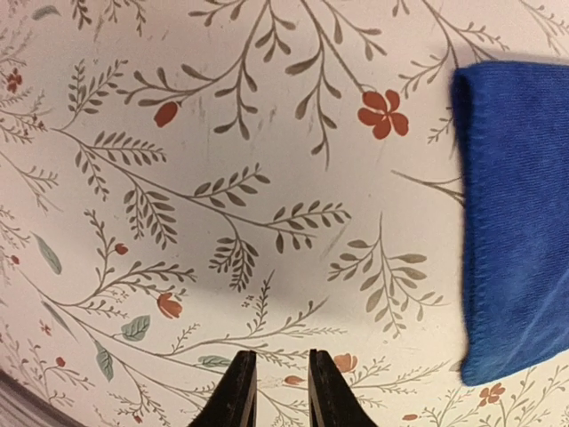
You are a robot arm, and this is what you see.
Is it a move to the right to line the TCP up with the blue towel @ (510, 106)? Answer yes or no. Yes
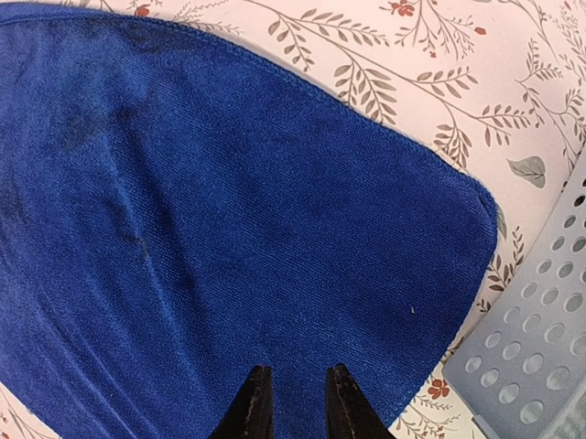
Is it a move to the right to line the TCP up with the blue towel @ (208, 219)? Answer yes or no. No
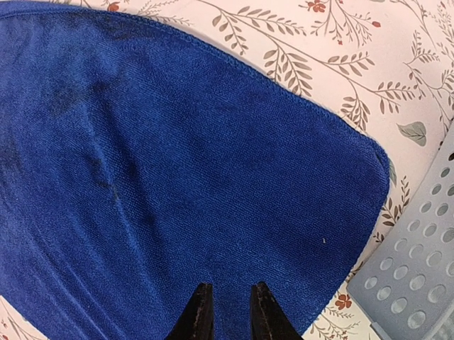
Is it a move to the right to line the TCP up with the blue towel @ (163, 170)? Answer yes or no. No
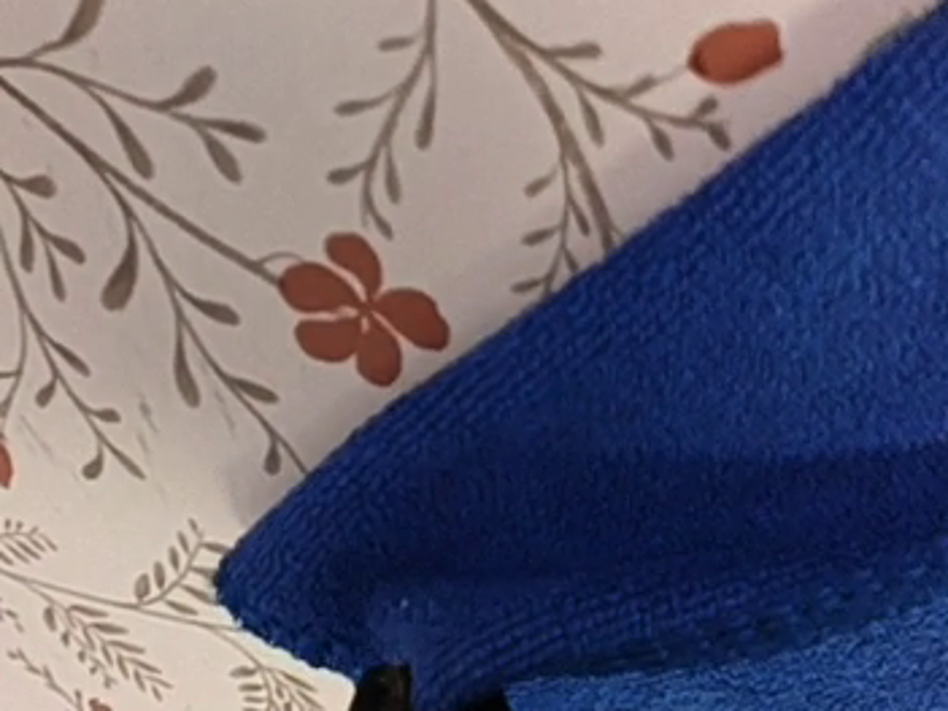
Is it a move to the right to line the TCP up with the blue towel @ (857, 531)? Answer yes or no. Yes
